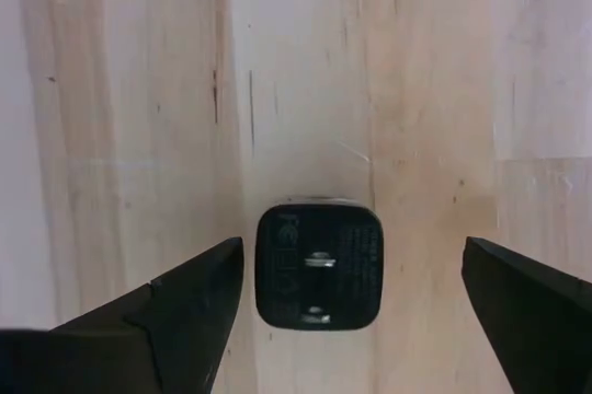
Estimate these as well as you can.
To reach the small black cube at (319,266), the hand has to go left.
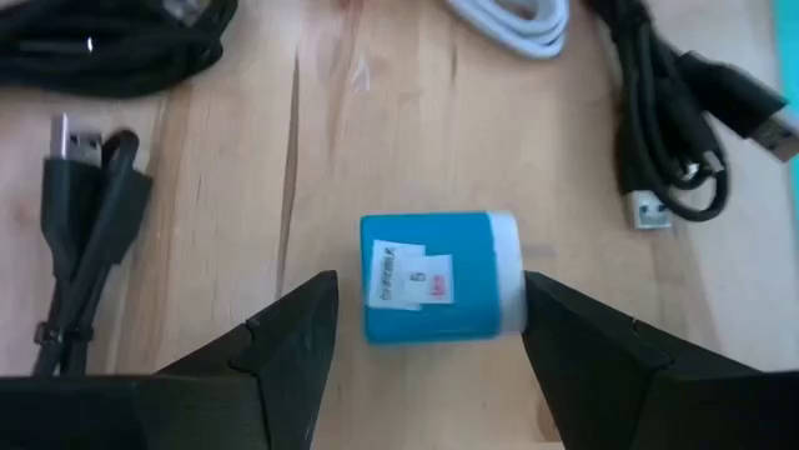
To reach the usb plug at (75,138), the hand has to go left.
